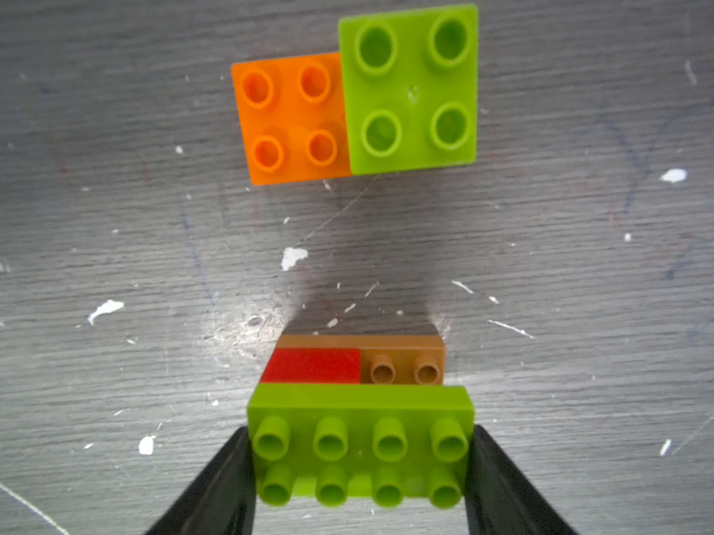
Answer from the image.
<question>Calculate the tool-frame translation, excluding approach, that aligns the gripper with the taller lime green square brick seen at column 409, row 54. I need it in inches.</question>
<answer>0.3 to the right / 3.8 up</answer>
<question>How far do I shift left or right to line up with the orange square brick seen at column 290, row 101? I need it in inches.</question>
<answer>0.9 to the left</answer>
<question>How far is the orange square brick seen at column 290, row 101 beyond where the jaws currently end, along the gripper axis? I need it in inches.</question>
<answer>1.2</answer>
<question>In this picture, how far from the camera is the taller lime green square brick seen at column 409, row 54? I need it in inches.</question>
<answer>2.5</answer>
